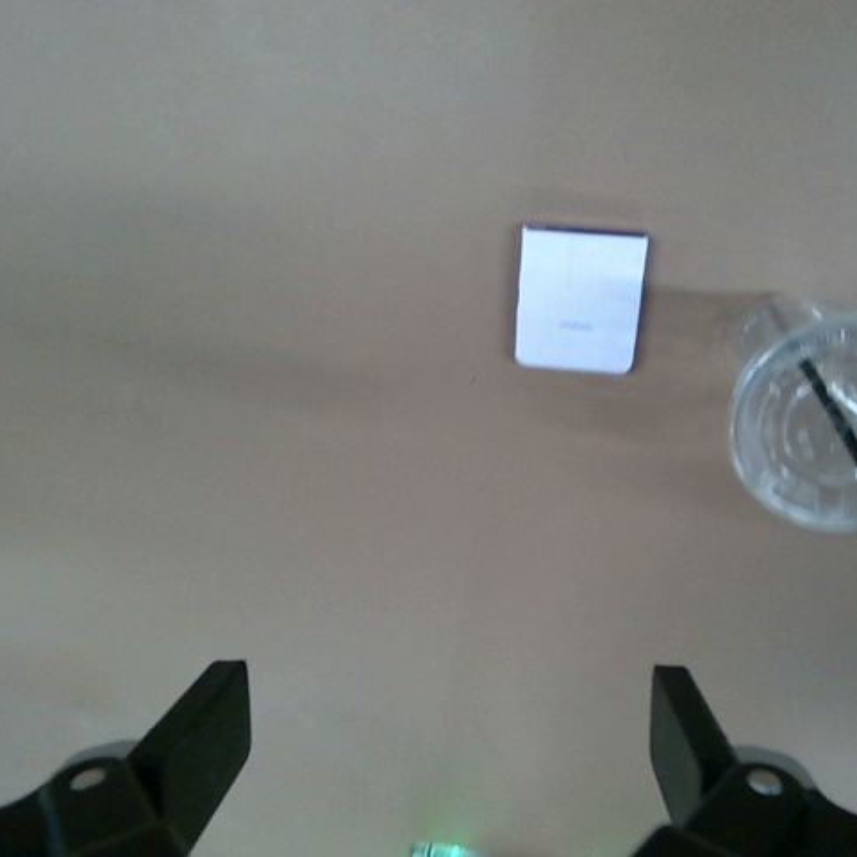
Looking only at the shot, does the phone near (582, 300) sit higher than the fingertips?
yes

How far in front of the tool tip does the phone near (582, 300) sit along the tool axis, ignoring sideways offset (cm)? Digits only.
27.5

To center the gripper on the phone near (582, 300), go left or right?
right

